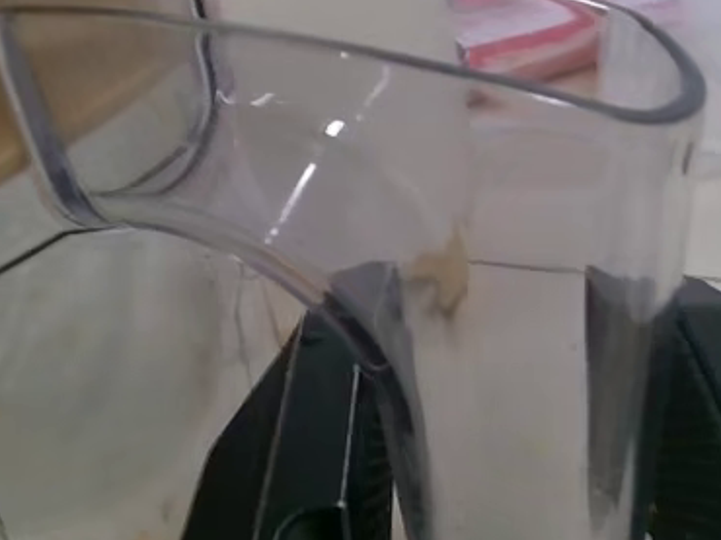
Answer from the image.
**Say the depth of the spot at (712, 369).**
6.9 cm

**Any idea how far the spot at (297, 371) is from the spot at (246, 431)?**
0.8 cm

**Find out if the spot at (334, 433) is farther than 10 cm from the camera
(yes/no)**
No

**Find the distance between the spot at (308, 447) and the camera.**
6.6 cm

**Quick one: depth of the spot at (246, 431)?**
6.8 cm

